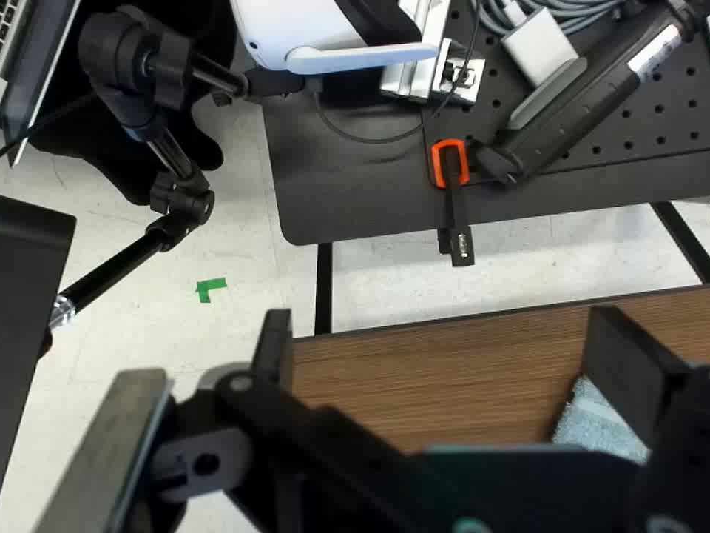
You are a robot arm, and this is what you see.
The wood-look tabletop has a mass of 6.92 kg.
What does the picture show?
A view from above of a gripper over a wood-look surface, beside a black perforated bench holding cables and equipment, with a pale floor below.
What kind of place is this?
An indoor workspace or lab
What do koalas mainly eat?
Eucalyptus leaves
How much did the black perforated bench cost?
I can't tell its price from the photo.
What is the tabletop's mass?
6.92 kg
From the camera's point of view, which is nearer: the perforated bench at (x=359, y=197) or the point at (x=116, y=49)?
The point at (x=116, y=49) is closer to the camera.
